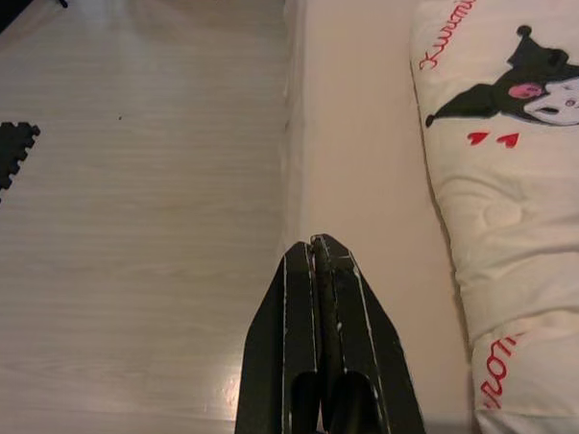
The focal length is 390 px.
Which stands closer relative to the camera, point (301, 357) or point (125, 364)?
point (301, 357)

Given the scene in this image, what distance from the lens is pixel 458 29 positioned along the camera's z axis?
579 mm

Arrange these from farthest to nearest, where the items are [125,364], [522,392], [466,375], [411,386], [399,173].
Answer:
[125,364] → [399,173] → [466,375] → [522,392] → [411,386]

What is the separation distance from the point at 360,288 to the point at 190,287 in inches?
33.56

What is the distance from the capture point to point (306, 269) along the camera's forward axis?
0.09 meters

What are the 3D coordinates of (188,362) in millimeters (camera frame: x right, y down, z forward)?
(-207, 300, 815)

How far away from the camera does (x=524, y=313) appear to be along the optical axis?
1.134 ft

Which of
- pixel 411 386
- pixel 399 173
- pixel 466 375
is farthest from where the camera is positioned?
pixel 399 173

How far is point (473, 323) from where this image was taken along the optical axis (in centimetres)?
38.7

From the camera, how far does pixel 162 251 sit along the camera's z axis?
933 millimetres

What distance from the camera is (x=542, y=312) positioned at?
0.34 metres

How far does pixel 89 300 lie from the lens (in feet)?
2.86

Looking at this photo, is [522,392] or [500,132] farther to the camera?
[500,132]

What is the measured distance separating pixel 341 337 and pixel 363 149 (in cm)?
50.2

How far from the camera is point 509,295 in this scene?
1.194 ft

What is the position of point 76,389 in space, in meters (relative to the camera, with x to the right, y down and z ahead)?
(-0.429, 0.347, 0.796)

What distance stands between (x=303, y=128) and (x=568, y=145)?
13.33 inches

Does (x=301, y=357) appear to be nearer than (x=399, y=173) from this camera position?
Yes

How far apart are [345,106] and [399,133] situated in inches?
3.89

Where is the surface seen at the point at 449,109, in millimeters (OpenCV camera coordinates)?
(208, -139, 511)

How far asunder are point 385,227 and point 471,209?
0.10 metres

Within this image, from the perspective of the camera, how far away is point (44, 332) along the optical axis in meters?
0.84

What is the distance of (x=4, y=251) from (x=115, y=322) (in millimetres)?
343
